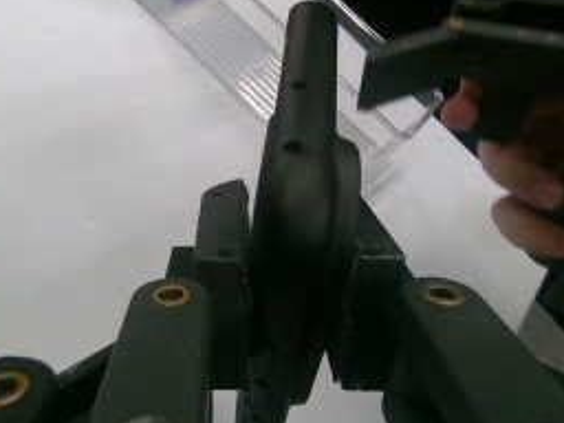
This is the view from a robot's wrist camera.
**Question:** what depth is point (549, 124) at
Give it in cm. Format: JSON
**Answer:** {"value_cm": 21.9}

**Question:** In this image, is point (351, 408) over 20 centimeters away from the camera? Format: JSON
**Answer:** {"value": true}

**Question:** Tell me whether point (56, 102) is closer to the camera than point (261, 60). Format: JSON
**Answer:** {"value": true}

